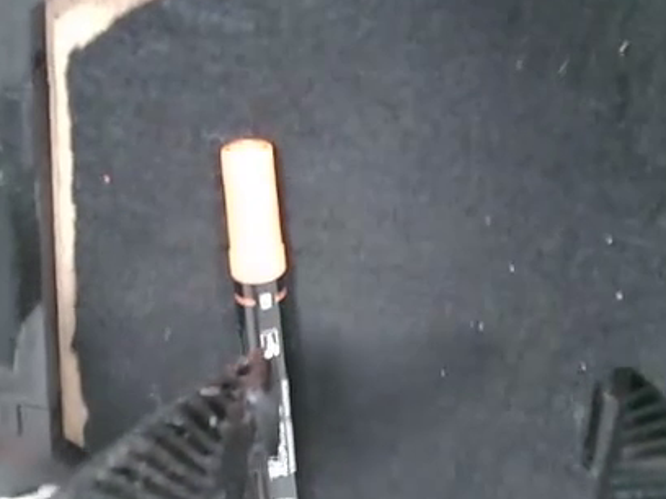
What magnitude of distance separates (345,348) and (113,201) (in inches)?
2.31

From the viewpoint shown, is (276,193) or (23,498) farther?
(23,498)

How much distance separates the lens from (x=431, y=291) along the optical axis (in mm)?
154

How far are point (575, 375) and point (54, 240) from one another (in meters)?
0.115

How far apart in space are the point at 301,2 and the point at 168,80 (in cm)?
2.8

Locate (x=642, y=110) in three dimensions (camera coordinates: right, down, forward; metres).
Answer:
(0.053, -0.024, 0.126)

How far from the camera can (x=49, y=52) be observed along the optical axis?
12.9cm

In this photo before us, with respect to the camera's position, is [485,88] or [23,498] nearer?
[485,88]

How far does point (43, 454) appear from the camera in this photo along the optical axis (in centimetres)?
18.2

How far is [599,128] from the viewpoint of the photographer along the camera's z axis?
0.129m

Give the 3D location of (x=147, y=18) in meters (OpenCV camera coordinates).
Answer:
(-0.031, -0.039, 0.124)

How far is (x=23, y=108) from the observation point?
133 millimetres

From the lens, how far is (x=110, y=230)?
5.99 inches

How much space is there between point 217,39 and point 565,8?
58mm

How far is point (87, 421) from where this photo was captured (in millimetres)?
187

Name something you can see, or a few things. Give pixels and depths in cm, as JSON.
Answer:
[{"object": "marker", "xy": [255, 219], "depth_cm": 14.0}]

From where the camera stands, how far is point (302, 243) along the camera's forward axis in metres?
0.149
